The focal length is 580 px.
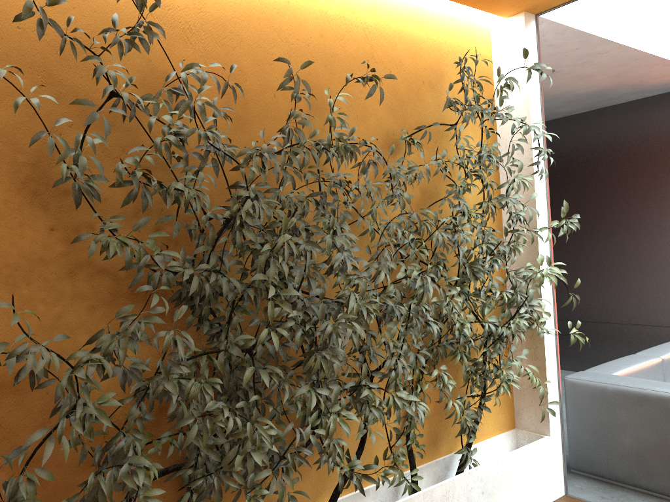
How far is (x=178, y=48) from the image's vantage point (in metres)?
2.44

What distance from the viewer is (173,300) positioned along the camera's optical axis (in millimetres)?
2233

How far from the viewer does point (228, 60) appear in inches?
101

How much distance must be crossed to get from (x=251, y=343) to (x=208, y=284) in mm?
320

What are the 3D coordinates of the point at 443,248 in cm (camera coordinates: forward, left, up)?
(307, -57, 1)

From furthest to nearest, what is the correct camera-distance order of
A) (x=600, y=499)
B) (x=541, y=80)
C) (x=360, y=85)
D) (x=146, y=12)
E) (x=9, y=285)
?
(x=600, y=499), (x=541, y=80), (x=360, y=85), (x=146, y=12), (x=9, y=285)

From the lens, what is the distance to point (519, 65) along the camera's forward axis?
357cm

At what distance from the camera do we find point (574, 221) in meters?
3.38

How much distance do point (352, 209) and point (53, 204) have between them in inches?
55.5

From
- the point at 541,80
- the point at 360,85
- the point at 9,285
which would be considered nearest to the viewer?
the point at 9,285

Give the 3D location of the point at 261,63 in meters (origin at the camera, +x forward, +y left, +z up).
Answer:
(2.68, 0.34, 0.87)

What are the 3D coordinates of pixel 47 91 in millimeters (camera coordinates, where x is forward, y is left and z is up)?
(2122, 1052, 583)

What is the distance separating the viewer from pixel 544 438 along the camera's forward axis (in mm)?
3508

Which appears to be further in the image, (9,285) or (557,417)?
(557,417)

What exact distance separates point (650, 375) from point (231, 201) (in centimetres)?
352

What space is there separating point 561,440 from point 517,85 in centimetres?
222

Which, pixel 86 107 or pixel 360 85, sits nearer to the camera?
pixel 86 107

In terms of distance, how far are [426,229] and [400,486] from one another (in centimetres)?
141

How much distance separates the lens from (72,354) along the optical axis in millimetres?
1690

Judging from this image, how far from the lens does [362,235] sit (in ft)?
9.53

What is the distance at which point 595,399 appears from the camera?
3.77 meters

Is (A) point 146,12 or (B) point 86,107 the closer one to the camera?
(B) point 86,107

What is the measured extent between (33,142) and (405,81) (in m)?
2.01
